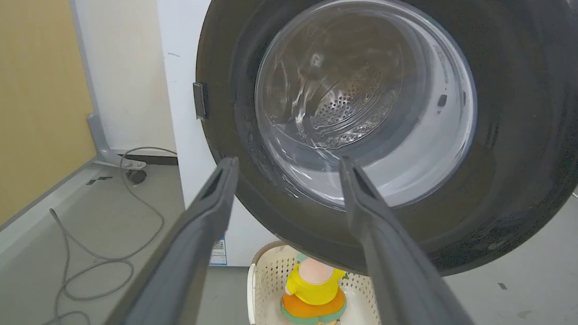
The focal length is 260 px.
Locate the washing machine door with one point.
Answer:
(532, 98)

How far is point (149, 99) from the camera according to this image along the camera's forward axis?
96.1cm

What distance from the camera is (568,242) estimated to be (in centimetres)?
80.9

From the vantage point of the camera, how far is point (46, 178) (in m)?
0.797

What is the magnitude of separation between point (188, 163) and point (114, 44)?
0.678 m

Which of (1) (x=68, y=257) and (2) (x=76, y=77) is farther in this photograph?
(2) (x=76, y=77)

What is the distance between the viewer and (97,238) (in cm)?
75.8

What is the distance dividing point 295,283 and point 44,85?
3.011 ft

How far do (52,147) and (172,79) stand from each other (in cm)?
68.2

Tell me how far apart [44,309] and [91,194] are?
0.448m

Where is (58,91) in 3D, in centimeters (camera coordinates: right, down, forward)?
(-73.9, -22.8, 79.5)

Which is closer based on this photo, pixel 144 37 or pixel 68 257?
pixel 68 257

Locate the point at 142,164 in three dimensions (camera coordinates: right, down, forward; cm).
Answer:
(-59.0, 0.7, 103.3)

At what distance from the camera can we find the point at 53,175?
2.687ft

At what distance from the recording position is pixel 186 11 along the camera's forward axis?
375 millimetres

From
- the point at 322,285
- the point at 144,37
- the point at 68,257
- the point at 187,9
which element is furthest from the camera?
the point at 144,37

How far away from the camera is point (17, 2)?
2.028ft

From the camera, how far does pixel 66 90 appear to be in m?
0.826
